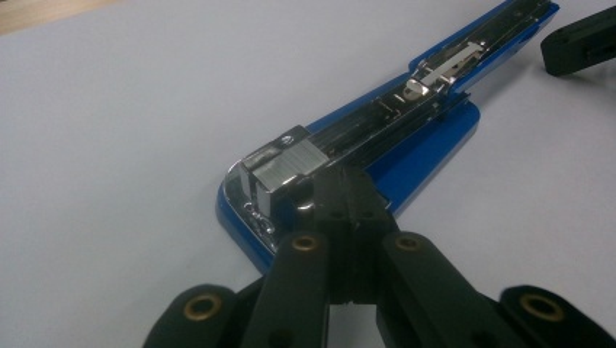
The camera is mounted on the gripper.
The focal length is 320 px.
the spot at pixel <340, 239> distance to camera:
3.0 inches
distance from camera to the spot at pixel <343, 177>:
3.7 inches
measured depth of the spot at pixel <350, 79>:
7.4 inches
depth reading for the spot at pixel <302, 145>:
4.3 inches
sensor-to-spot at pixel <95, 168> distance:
5.5 inches
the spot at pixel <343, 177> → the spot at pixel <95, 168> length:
4.5 inches
